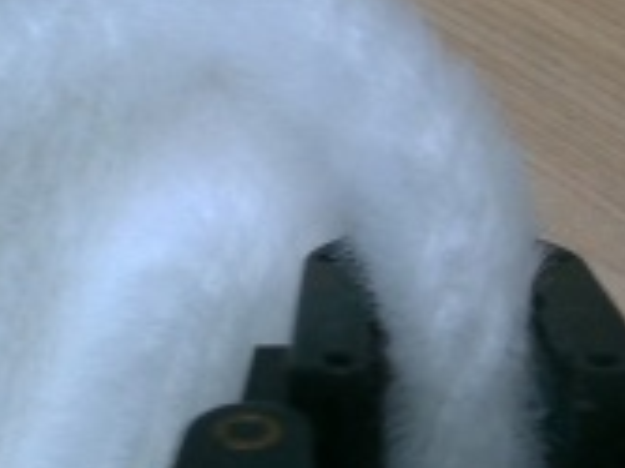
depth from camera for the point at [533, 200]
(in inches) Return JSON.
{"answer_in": 5.1}

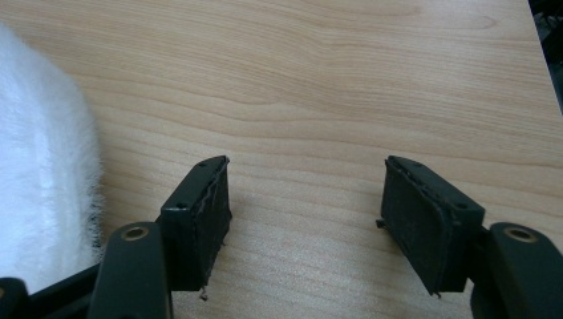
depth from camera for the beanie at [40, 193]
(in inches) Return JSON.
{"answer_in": 4.2}

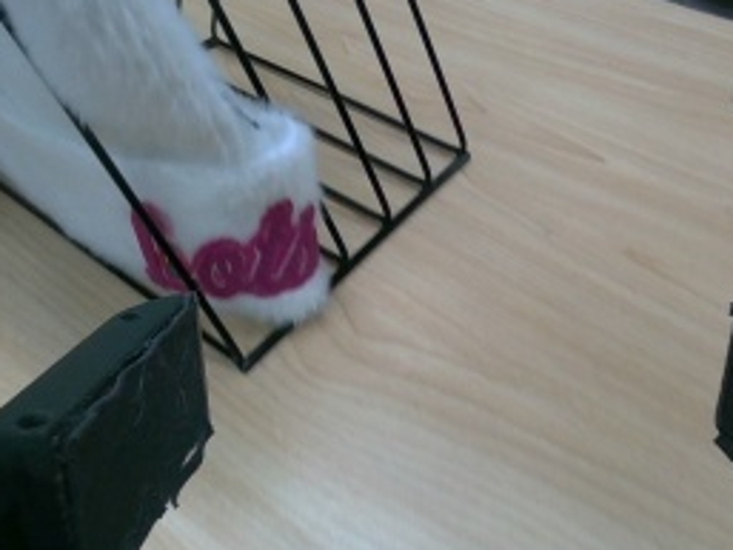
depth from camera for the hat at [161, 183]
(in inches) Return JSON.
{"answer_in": 8.4}

